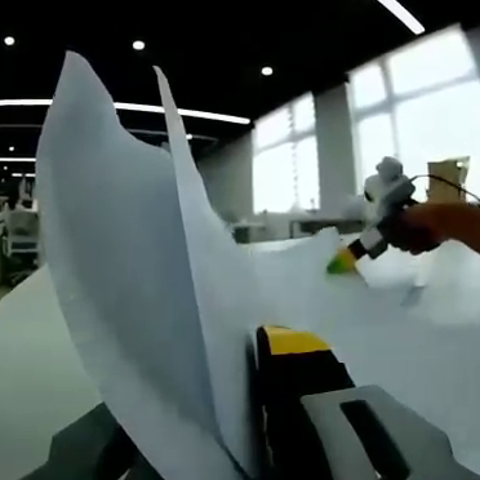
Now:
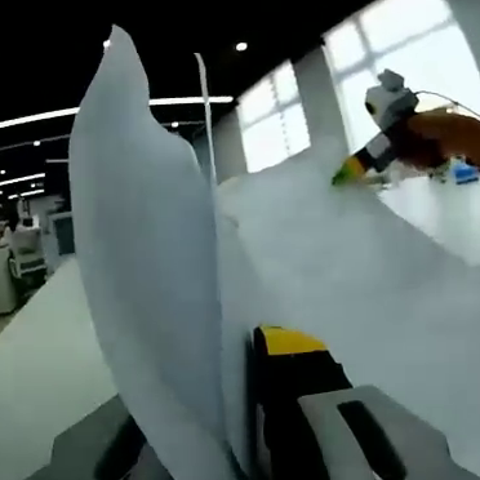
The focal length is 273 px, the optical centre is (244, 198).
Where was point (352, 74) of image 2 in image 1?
[371, 114]
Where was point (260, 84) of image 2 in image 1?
[278, 111]
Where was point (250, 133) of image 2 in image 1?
[261, 158]
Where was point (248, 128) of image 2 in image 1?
[260, 153]
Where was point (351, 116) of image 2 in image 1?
[363, 157]
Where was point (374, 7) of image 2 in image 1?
[402, 51]
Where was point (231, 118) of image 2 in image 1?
[245, 140]
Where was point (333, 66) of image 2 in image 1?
[353, 104]
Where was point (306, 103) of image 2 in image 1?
[320, 138]
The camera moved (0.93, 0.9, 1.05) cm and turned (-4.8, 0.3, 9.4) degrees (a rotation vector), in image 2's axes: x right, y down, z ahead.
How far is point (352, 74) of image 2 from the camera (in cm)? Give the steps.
Same point in image 1: (371, 114)
Lens distortion: too large to triangulate
Depth ~ 279.4 cm
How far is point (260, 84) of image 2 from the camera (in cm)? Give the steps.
Same point in image 1: (278, 111)
Lens distortion: too large to triangulate
Depth ~ 440.5 cm
